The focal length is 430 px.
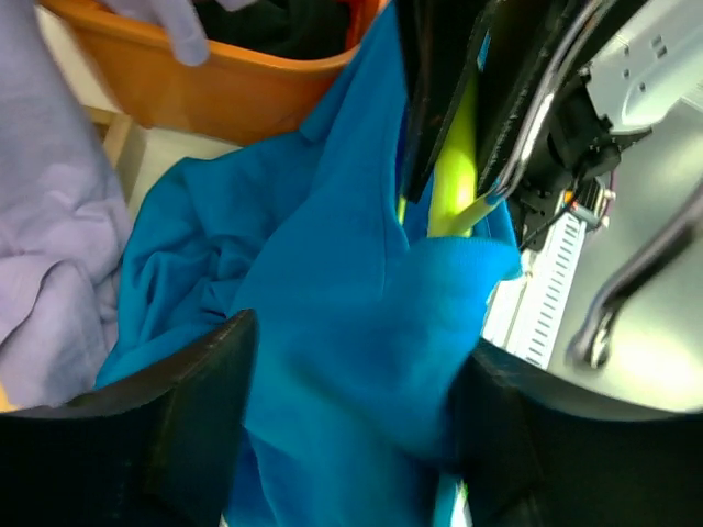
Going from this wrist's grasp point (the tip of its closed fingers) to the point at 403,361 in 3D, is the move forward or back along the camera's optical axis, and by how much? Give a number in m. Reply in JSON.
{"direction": "back", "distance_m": 0.044}

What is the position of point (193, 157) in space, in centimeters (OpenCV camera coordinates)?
(-16.2, -11.2, 43.3)

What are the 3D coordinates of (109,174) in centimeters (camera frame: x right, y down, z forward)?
(-19.9, -7.7, 34.7)

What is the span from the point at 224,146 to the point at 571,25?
0.414 metres

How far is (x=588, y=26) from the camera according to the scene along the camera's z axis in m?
0.088

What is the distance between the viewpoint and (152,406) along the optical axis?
7.0 centimetres

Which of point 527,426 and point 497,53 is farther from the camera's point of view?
point 497,53

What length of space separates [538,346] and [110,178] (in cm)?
45.1

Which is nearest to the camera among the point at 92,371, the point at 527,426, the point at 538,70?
the point at 527,426

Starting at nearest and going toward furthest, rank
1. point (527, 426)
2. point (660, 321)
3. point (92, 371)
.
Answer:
point (527, 426)
point (92, 371)
point (660, 321)

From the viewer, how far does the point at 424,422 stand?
101 millimetres

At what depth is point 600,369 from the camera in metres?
0.477

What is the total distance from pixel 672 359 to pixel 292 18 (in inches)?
21.83

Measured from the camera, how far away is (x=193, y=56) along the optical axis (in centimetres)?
26.4

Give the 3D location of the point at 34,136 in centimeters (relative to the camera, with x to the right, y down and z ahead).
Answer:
(-20.4, -8.4, 27.2)

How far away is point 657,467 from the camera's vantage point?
0.048 m

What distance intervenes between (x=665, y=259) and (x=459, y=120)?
56.1 cm

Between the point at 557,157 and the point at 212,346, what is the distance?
17.64 inches

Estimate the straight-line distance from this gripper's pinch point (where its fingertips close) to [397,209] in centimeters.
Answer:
5.0

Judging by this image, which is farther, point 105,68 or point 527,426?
point 105,68

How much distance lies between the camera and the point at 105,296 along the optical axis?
36.4 centimetres

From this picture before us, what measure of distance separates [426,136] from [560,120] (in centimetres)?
37.0

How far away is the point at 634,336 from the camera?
499 millimetres

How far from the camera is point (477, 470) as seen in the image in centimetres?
10.1

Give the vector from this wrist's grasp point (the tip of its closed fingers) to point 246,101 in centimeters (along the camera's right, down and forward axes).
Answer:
(-8.6, -15.7, 20.3)

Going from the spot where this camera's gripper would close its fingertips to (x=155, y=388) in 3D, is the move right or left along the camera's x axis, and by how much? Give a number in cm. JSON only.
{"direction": "left", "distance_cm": 3.6}

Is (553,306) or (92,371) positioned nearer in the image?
(92,371)
